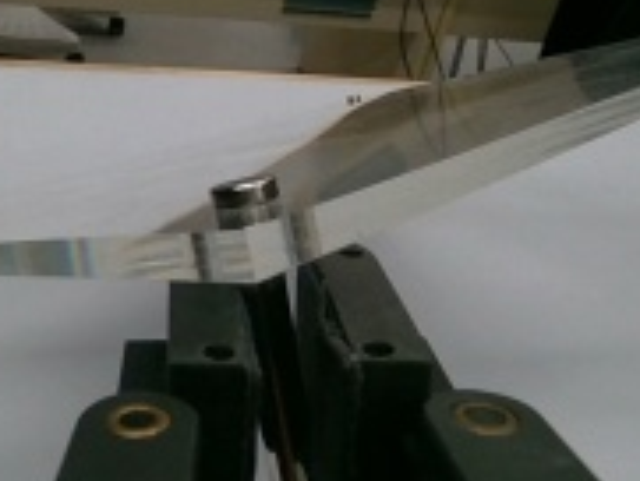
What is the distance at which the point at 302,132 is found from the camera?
1.571ft

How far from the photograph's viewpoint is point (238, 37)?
2342mm

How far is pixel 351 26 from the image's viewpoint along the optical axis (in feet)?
5.521

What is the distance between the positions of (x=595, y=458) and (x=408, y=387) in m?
0.248

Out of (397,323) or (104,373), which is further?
(104,373)

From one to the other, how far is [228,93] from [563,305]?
24.7cm

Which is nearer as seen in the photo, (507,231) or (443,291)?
(443,291)

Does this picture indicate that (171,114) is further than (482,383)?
Yes

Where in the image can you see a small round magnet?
(245, 192)

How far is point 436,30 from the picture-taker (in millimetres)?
1757

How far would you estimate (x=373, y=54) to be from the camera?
74.01 inches

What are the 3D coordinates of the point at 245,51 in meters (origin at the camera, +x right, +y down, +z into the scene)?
(-0.224, -0.554, 2.259)

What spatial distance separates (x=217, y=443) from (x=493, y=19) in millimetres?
1826

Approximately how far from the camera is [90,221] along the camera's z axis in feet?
1.125

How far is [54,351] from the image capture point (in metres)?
0.268

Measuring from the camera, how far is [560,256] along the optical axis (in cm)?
42.5

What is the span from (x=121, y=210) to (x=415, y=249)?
0.481ft

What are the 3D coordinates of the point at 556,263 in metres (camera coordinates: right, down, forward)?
(0.118, 0.012, 0.417)
